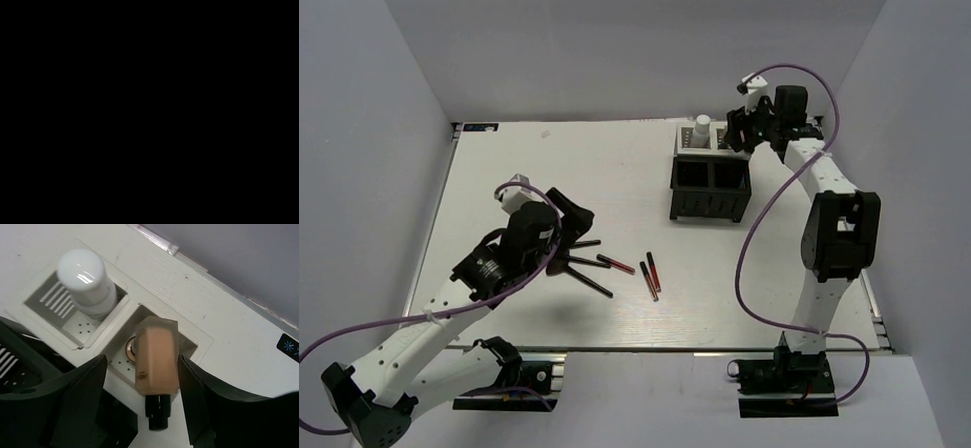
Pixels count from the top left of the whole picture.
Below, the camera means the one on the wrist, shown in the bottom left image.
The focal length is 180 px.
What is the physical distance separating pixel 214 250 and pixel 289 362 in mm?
243

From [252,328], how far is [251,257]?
12.4 centimetres

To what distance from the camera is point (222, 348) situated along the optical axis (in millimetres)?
325

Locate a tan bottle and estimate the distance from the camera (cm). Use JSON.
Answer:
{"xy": [156, 359], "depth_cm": 15.9}

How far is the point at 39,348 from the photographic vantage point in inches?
7.09

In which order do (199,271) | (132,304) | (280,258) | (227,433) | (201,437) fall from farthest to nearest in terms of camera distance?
(199,271)
(280,258)
(132,304)
(201,437)
(227,433)

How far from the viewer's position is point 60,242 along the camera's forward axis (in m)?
0.33

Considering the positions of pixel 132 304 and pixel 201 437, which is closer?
pixel 201 437

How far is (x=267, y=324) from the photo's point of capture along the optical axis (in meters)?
0.34

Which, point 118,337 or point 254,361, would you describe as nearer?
point 118,337

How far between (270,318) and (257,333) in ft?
0.17

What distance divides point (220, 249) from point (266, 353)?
0.20m

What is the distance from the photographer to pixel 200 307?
33.4 cm

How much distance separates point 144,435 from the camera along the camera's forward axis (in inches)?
11.45

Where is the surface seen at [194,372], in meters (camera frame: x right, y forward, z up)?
(0.026, 0.106, -0.019)

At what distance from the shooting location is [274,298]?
334 mm

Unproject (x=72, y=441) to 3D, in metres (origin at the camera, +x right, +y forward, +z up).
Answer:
(-0.037, 0.087, -0.049)

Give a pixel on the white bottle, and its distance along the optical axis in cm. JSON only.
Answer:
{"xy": [89, 280], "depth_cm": 13.4}

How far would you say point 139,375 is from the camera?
16.6 centimetres
